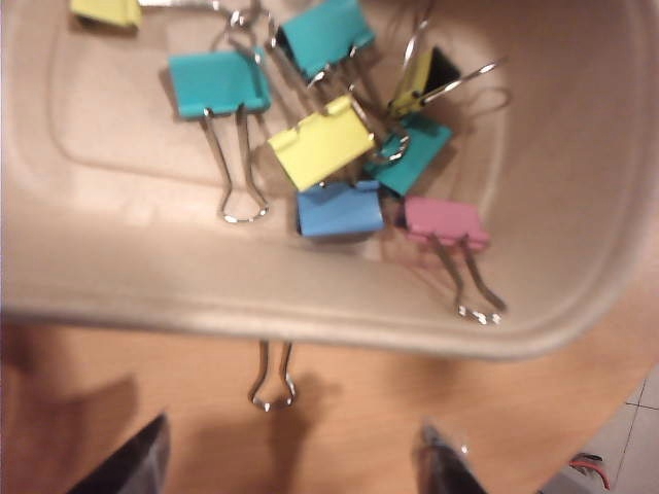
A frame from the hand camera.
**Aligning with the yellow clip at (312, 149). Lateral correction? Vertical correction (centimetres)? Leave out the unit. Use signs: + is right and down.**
(0.2, -4.1)

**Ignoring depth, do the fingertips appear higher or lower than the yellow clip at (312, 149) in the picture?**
lower

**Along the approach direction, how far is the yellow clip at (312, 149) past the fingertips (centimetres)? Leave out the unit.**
6.1

